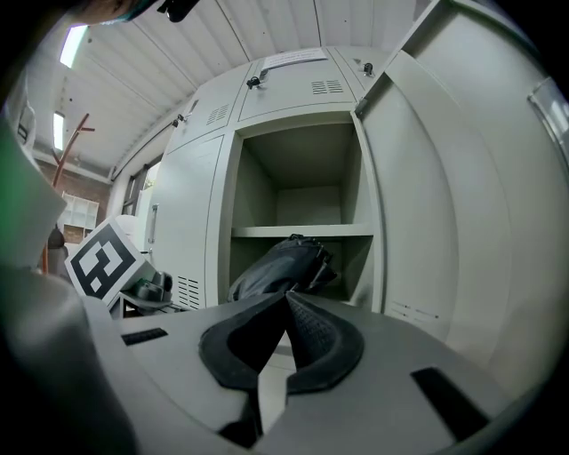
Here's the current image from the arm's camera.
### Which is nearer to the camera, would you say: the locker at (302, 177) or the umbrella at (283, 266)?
Going with the umbrella.

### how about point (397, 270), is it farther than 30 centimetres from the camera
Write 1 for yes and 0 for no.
0

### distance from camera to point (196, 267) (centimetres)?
Estimated at 22.3 centimetres.

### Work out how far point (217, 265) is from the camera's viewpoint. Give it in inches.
Somewhere near 8.4 inches.

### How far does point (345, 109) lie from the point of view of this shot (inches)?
7.7 inches.

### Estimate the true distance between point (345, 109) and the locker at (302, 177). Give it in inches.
Estimated: 13.0 inches.

